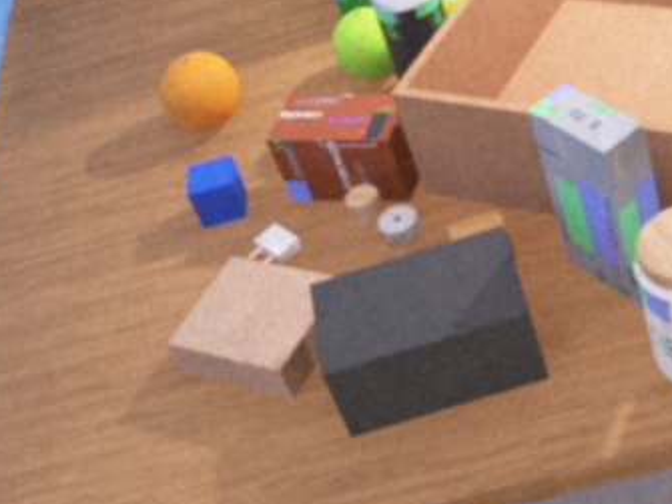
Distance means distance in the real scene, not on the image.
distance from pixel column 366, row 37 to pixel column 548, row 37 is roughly 0.2 m
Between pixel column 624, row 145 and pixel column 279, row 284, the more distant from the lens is pixel column 279, row 284.
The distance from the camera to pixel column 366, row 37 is 1.5 m.
